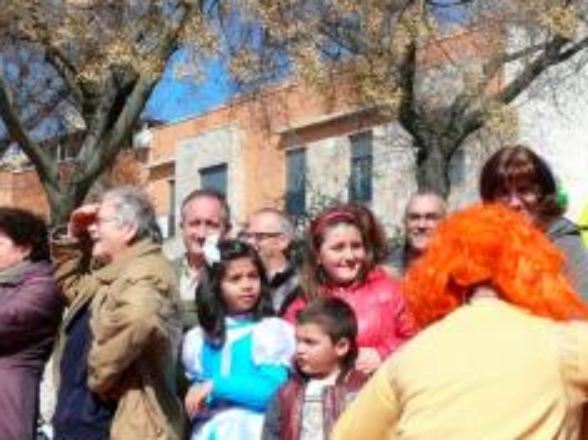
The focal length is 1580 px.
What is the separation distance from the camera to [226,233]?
812cm

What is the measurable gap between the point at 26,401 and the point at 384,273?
1829 mm

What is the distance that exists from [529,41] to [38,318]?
21.9m

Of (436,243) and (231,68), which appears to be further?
(231,68)

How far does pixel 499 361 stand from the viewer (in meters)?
4.80

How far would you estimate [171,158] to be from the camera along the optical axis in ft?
182

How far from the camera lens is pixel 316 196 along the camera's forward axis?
1696 inches

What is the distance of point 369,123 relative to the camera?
37023mm

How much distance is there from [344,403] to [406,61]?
787 inches

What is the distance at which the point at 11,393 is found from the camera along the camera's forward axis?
7.50 m

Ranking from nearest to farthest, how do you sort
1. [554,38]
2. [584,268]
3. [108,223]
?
[584,268] < [108,223] < [554,38]

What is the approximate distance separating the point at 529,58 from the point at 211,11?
395 inches

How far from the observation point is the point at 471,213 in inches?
203

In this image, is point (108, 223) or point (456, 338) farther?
point (108, 223)

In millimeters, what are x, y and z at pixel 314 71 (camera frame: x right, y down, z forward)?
(288, -2117, 22553)

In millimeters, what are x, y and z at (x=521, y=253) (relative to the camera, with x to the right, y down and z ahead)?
(722, 107, 4985)

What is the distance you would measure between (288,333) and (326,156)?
120 ft

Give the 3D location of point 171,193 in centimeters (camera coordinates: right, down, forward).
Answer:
(-428, -91, 5546)

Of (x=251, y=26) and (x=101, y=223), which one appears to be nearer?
(x=101, y=223)

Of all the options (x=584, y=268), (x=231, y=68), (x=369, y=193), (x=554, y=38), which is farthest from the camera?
(x=369, y=193)

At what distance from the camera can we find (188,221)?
8074 millimetres

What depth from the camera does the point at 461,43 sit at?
2789cm

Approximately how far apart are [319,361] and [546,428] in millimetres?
1893
